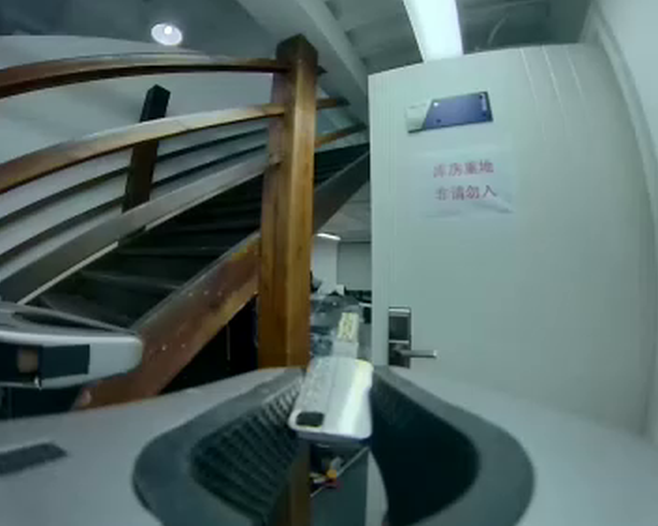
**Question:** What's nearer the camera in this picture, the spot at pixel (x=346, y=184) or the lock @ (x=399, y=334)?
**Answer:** lock @ (x=399, y=334)

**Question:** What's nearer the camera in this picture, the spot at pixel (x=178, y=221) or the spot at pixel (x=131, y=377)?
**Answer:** spot at pixel (x=131, y=377)

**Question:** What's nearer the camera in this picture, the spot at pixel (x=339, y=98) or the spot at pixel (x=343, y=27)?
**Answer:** spot at pixel (x=343, y=27)

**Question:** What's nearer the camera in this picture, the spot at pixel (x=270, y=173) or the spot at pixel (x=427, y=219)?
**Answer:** spot at pixel (x=427, y=219)

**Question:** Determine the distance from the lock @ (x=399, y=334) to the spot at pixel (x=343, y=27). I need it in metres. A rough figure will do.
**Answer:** 1.54

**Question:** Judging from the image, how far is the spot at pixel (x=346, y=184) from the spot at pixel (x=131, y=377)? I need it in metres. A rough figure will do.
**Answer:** 1.56

